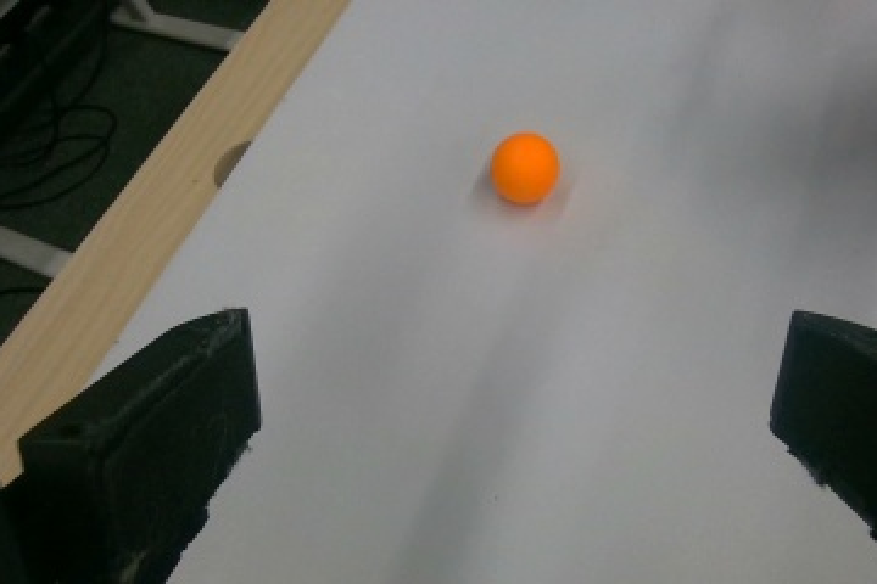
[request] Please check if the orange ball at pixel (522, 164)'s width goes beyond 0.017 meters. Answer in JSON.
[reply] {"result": true}
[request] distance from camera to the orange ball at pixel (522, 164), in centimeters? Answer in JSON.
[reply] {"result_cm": 29.4}
